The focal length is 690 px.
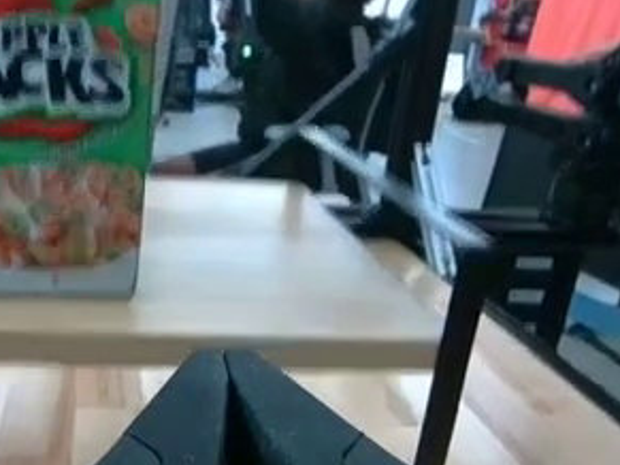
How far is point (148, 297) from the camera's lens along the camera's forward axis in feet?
0.76

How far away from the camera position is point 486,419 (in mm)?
479

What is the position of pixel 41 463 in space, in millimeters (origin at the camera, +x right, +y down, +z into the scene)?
(-146, 127, 354)

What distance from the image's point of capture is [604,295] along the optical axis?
373.2 centimetres

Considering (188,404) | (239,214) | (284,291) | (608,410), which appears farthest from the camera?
(608,410)

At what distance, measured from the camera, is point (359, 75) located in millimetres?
782

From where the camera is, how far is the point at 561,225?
92.2cm

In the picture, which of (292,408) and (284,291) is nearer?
(292,408)

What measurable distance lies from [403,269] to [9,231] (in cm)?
57.5

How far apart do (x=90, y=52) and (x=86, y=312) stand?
3.20 inches

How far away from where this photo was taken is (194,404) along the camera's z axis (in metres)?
0.08

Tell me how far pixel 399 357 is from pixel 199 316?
66 mm

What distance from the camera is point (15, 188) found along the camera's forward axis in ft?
0.67

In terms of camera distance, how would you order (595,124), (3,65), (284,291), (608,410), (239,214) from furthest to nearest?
(595,124) > (608,410) > (239,214) > (284,291) > (3,65)

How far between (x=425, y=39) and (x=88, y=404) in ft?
1.75

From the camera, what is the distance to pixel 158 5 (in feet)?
0.66

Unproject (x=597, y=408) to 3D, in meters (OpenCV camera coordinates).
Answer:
(0.194, 0.122, 0.519)

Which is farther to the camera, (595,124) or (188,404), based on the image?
(595,124)

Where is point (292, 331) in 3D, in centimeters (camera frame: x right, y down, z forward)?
(-0.6, 3.2, 22.4)

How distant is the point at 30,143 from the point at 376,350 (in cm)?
12.7

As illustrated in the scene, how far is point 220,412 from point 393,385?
0.44 metres

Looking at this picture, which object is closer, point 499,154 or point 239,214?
point 239,214

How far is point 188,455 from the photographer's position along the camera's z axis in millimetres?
68
